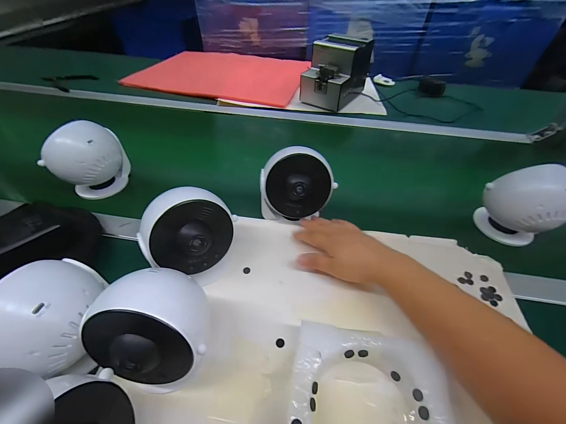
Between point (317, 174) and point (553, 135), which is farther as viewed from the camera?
point (553, 135)

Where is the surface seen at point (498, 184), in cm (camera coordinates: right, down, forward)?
(32.2, -4.2, 39.3)

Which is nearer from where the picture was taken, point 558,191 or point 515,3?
point 558,191

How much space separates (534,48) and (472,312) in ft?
3.66

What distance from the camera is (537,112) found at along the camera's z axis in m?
0.65

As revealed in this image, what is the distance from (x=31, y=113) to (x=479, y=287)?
1.83 metres

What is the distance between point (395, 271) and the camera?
31.4cm

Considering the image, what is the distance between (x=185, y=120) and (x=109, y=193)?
95.6 cm

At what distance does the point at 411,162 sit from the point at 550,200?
0.66m

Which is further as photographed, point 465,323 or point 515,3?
point 515,3

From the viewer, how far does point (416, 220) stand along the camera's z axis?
94.8cm

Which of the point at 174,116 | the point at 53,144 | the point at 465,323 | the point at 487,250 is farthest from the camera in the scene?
the point at 174,116

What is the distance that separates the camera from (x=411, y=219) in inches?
37.80

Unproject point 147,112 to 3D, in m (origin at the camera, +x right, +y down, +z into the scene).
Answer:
(-0.673, -0.493, 1.306)

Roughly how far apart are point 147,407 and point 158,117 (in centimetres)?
136.0

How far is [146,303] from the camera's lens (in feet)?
0.72

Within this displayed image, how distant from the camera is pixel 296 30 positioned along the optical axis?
3.216 ft

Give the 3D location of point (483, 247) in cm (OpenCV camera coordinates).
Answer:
(61.7, 11.0, 81.1)

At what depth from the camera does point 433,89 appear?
81.1 centimetres

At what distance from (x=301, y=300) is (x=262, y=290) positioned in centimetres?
5.6

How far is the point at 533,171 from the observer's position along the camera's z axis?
365mm

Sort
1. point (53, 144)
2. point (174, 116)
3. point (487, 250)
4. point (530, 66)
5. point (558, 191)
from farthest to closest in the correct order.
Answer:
point (174, 116)
point (530, 66)
point (487, 250)
point (53, 144)
point (558, 191)

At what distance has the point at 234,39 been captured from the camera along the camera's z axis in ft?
3.37
